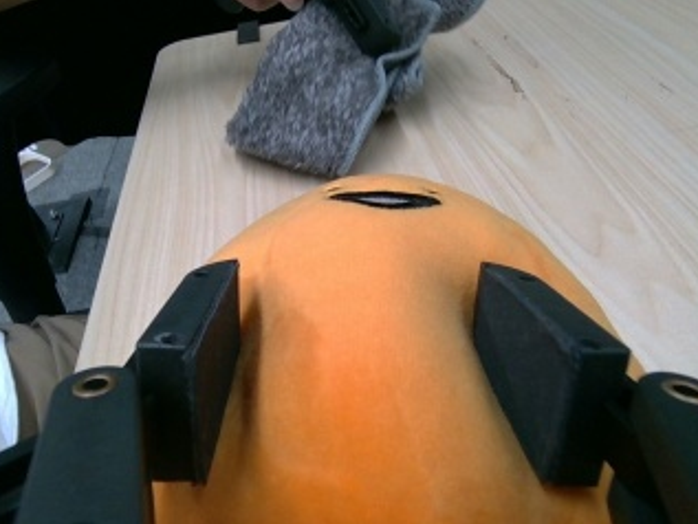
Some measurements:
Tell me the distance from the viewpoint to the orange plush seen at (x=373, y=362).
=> 85 millimetres
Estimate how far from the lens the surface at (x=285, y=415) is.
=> 83 millimetres
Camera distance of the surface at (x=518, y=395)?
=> 83 millimetres
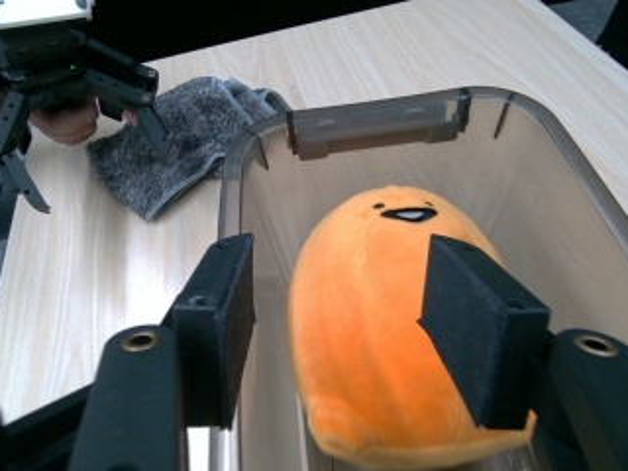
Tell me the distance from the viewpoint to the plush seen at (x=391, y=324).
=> 176 millimetres
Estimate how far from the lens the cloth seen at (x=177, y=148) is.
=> 376 millimetres
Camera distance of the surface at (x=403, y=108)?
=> 231 millimetres
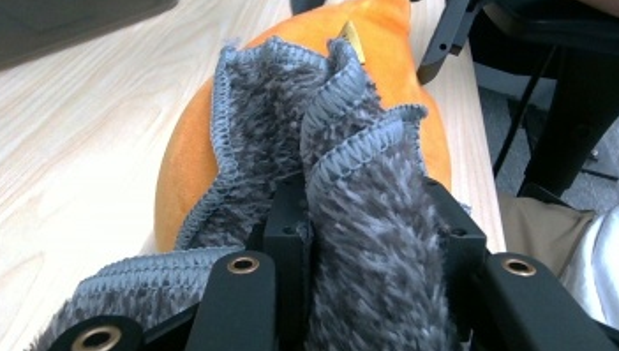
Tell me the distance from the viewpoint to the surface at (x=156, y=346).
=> 63 millimetres
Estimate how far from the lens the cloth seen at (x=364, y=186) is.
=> 76 millimetres
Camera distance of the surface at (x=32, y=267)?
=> 182 millimetres
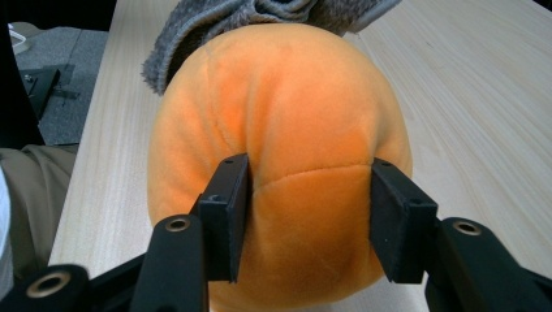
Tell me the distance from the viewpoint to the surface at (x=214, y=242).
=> 70 millimetres
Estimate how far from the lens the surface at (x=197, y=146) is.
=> 94 millimetres
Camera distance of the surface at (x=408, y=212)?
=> 67 millimetres
